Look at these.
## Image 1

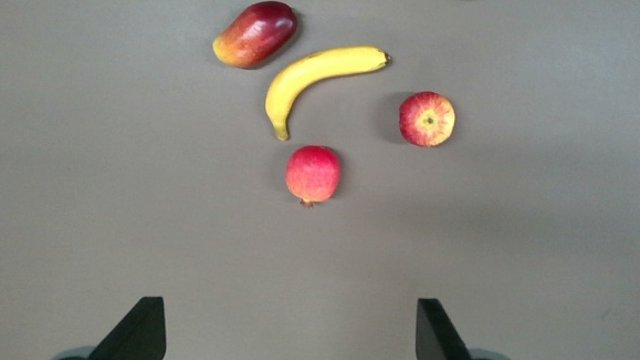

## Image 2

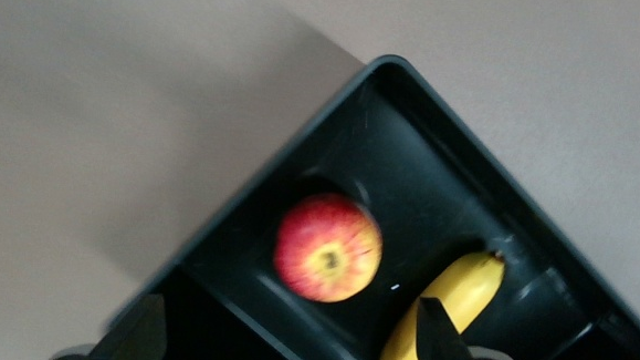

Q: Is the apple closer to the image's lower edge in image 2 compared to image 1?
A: yes
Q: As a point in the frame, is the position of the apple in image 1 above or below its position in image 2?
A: above
